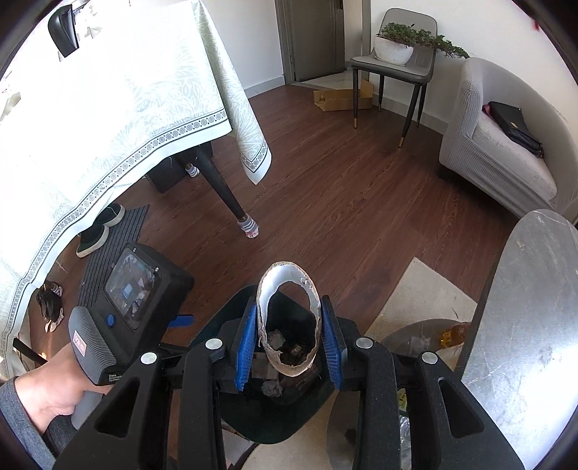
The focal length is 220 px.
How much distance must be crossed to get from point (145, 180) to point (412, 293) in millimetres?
1431

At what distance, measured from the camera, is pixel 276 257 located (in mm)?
719

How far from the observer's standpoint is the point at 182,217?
34.25 inches

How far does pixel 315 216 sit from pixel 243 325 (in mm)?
734

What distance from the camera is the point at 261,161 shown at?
45.0 centimetres

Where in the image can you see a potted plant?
[396, 45]

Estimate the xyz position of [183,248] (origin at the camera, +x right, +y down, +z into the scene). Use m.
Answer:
(-0.400, 0.018, 0.778)

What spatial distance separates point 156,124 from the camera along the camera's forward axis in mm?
290

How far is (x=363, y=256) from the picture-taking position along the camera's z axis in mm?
692

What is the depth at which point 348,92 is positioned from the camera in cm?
127.7

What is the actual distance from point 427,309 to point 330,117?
4.023 ft

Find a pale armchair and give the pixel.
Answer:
(499, 145)

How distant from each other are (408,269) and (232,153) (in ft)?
3.290

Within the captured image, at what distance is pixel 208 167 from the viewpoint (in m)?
0.516

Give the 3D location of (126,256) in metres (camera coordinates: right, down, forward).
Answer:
(-0.145, 0.011, 0.160)

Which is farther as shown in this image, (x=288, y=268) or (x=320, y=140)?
(x=320, y=140)

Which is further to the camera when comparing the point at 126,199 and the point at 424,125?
the point at 424,125

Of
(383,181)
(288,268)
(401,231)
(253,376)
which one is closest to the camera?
(288,268)

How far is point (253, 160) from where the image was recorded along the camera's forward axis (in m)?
0.445

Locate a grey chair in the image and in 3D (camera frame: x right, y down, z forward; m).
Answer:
(394, 69), at (0.503, -0.829, 0.719)
